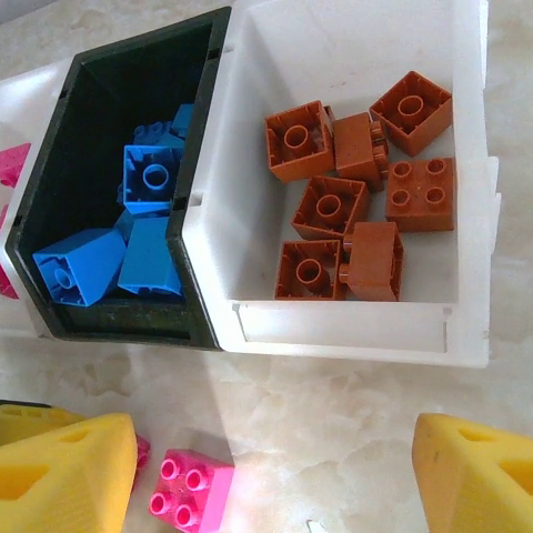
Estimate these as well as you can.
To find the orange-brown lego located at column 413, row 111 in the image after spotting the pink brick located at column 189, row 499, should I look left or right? Right
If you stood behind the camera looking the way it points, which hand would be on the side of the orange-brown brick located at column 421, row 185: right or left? Right
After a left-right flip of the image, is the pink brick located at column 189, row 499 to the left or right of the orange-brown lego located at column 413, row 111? Right
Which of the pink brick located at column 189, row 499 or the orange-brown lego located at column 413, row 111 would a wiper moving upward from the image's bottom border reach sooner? The pink brick
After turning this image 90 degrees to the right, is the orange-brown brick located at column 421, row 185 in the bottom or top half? Bottom
